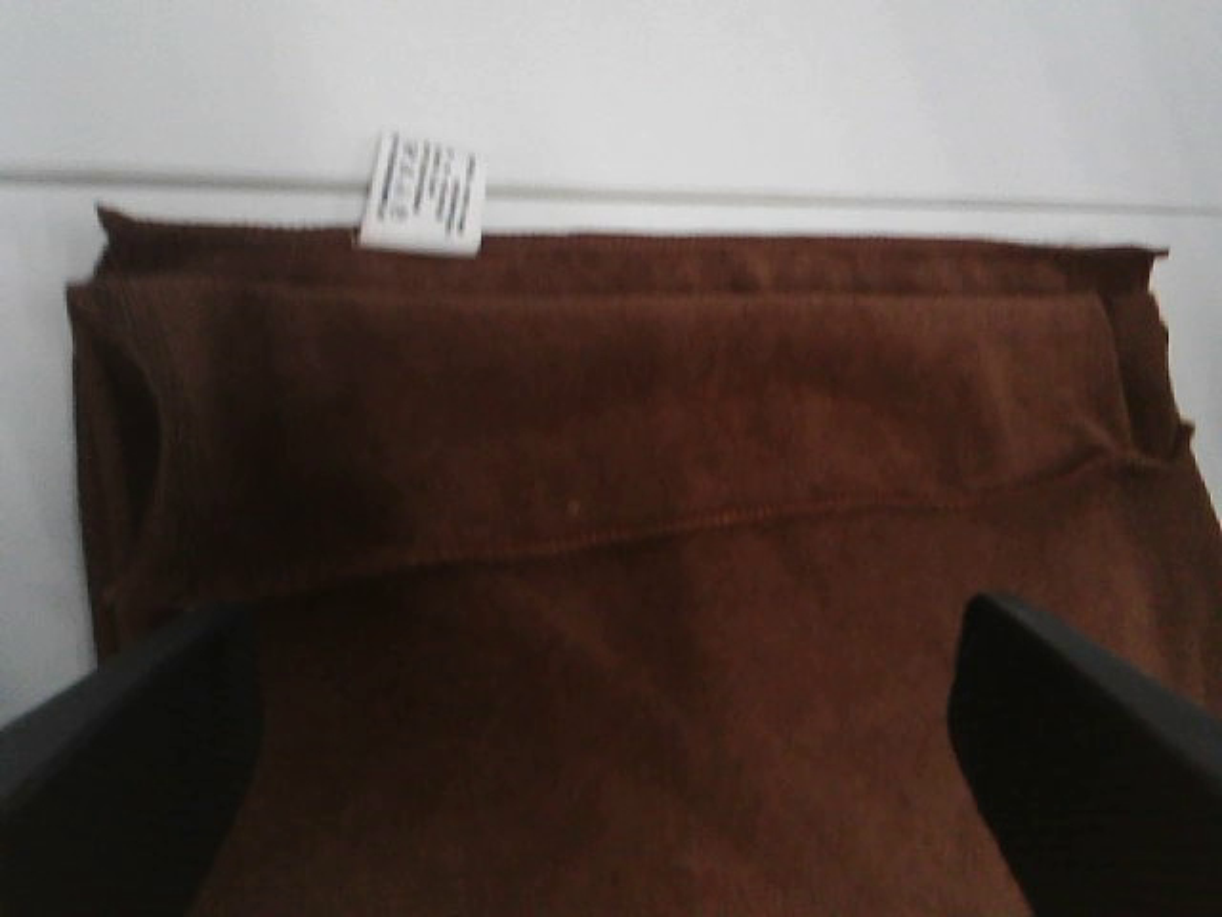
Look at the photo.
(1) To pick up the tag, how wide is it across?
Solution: 26 mm
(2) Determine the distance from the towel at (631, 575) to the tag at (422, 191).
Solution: 101 mm
